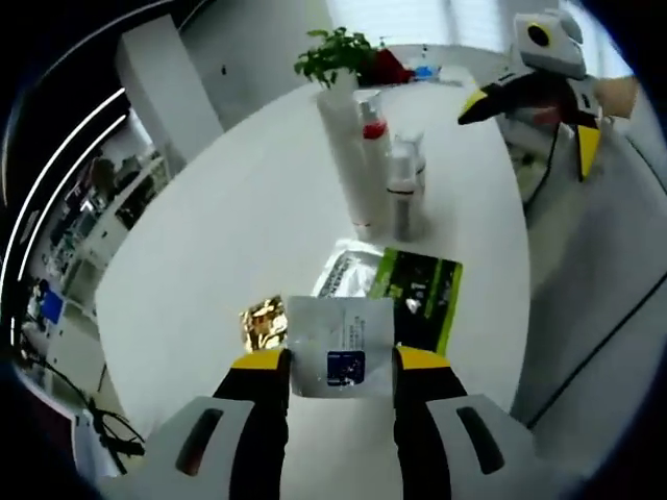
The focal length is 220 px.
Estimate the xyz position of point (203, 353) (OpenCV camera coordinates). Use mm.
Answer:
(-187, 146, 241)

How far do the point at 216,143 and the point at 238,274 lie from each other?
0.917 metres

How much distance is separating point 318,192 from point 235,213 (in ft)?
0.598

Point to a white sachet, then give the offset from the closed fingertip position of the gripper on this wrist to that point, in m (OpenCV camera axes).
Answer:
[341, 346], offset (0.004, 0.006, -0.006)

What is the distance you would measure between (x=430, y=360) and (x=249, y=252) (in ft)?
1.020

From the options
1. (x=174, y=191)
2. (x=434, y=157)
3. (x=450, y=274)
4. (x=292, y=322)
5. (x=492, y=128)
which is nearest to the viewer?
(x=292, y=322)

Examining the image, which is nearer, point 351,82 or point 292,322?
point 292,322

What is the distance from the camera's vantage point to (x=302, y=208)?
36.1 centimetres

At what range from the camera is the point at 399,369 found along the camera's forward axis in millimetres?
83

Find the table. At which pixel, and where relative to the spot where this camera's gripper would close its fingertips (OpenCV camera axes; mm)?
(219, 250), offset (-211, -47, 233)

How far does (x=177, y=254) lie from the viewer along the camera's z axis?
0.393 meters

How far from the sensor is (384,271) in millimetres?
250

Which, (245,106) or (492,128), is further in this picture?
(245,106)

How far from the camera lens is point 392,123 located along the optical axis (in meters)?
0.497

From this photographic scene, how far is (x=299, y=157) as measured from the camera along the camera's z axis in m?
0.484

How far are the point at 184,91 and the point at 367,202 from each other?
9.917 ft

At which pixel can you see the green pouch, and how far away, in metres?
[417,297], 0.221 metres

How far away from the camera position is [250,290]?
0.287 meters

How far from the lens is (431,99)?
1.922 ft

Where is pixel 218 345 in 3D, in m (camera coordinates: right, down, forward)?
(-0.161, 0.130, 0.245)
